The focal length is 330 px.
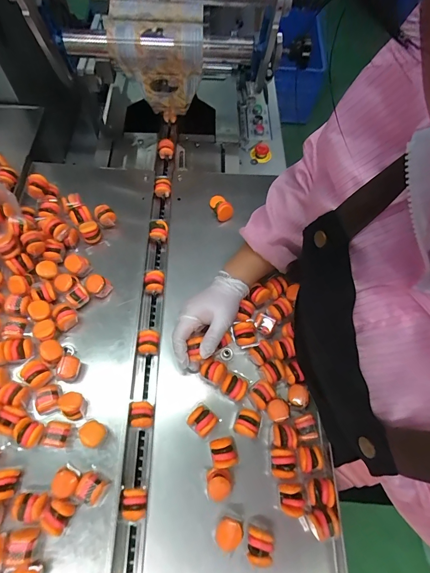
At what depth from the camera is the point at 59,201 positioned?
0.571 meters

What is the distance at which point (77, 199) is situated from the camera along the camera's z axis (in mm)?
576

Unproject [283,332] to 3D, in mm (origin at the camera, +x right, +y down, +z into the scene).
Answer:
(103, 69, 499)

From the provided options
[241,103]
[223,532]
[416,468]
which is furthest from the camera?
[241,103]

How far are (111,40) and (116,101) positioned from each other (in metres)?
0.254

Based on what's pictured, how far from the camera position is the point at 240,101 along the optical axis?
1.008m

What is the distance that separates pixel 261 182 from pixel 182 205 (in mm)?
172

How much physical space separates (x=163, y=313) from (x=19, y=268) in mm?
223

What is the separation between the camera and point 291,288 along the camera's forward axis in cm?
51.7

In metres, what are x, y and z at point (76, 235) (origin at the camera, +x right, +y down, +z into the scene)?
(-0.226, -0.084, 0.542)

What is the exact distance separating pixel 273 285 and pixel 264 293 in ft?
0.063

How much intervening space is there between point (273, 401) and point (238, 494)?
0.123 metres

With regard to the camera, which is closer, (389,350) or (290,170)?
(389,350)

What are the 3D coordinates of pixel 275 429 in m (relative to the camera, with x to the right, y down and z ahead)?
(0.079, 0.187, 0.435)

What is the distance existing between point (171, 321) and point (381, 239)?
327mm

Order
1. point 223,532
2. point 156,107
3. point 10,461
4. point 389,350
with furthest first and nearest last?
point 156,107
point 10,461
point 223,532
point 389,350

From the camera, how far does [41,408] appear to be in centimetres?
42.5

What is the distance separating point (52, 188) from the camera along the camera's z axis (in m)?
0.566

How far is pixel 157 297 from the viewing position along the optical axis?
1.822 feet

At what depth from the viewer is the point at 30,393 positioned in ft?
1.440

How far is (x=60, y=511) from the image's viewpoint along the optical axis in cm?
37.2

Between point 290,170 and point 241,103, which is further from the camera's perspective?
point 241,103

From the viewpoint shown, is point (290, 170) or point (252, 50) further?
point (252, 50)
